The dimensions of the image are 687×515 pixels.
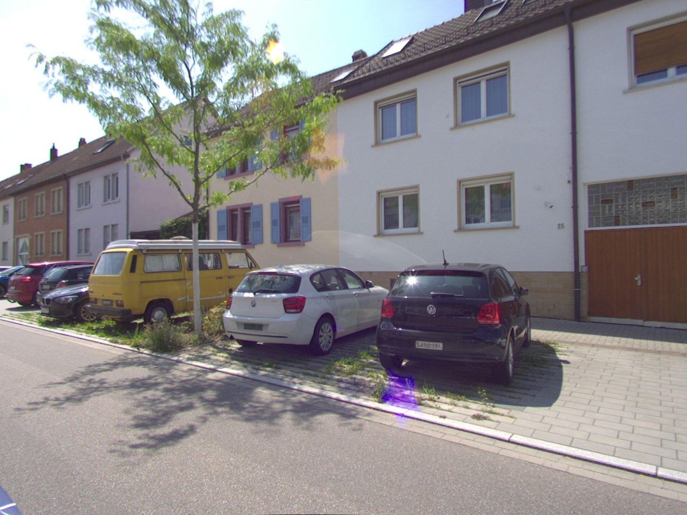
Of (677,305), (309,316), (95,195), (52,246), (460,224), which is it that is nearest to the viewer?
(309,316)

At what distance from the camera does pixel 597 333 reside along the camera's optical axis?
883cm

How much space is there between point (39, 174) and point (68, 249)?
506 inches

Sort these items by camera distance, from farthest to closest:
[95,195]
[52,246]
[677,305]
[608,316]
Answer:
1. [52,246]
2. [95,195]
3. [608,316]
4. [677,305]

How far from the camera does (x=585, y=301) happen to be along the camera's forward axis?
10390 millimetres

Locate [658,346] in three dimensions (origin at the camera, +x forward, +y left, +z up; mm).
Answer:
(7426, -5127, -1417)

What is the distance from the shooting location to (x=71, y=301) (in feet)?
33.9

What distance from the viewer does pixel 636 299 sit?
32.6ft

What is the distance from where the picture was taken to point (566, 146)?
35.1 feet

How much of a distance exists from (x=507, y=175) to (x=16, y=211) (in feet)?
125

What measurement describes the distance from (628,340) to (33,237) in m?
36.8

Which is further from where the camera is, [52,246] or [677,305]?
[52,246]

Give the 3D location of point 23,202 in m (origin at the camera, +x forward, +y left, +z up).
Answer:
(32.63, 25.74, 4.31)

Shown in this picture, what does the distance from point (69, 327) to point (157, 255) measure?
297 centimetres

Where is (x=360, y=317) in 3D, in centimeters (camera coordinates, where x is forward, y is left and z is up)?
(797, -29, -108)

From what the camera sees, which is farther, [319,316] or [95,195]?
[95,195]

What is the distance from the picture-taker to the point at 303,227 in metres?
15.6

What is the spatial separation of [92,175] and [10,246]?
1575 centimetres

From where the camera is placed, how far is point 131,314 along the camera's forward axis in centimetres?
901

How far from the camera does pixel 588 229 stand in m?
10.4

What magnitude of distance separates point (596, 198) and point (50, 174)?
34.6 metres

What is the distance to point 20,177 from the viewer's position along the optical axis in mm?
41707

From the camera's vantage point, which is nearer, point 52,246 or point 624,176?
point 624,176
